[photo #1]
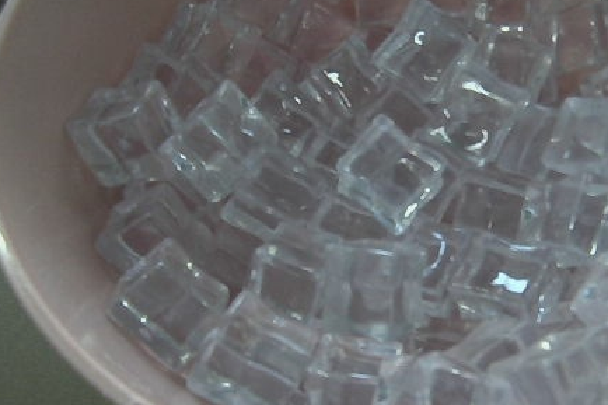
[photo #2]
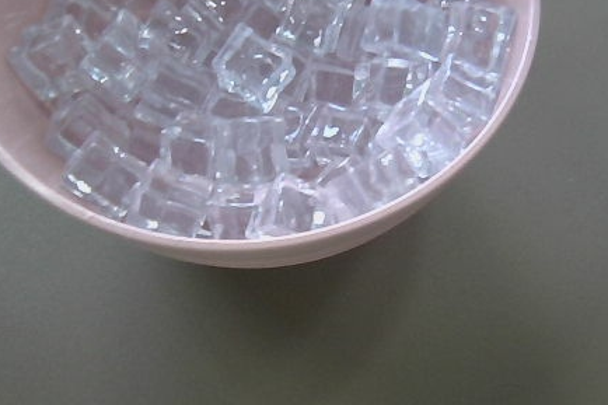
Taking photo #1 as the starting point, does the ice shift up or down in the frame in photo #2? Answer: up
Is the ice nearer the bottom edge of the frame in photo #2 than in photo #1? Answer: no
